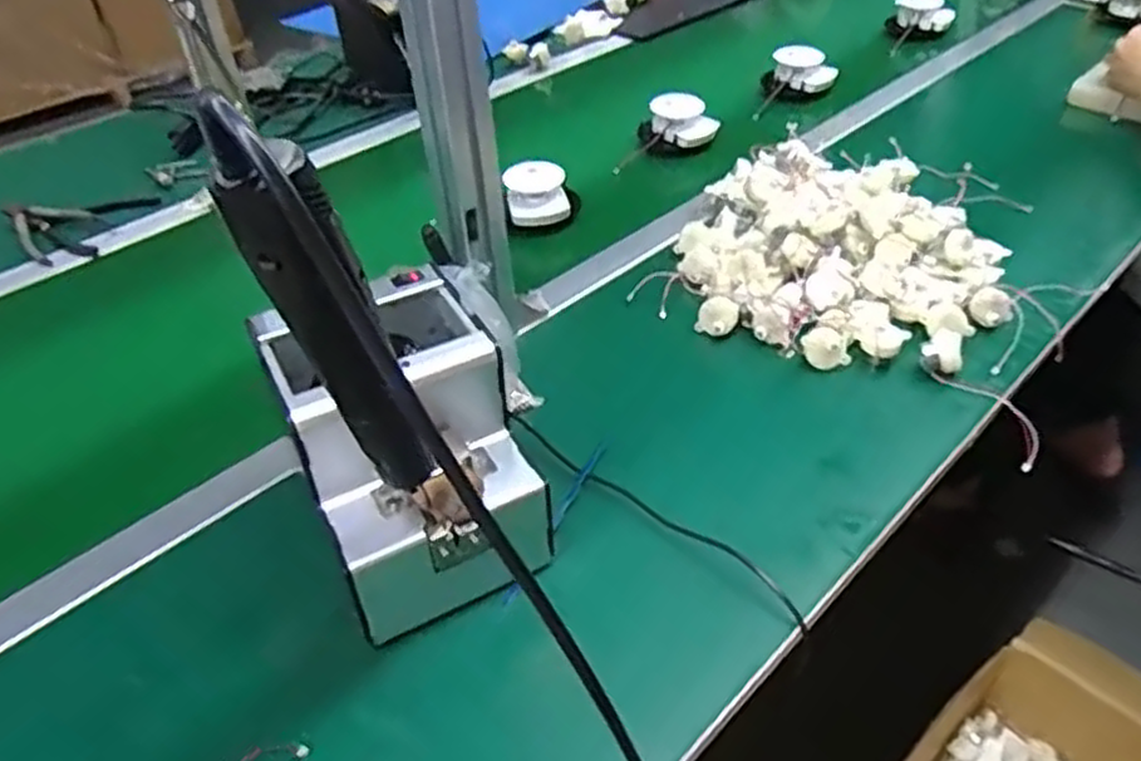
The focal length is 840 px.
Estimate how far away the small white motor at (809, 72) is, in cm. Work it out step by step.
Endpoints: (773, 70), (839, 70)
True size ≈ 8.9 cm
Apparent size = 839 − 773 = 66 px
Depth = focal length × true size ÷ apparent size = 840 × 8.9 ÷ 66 = 113.3 cm
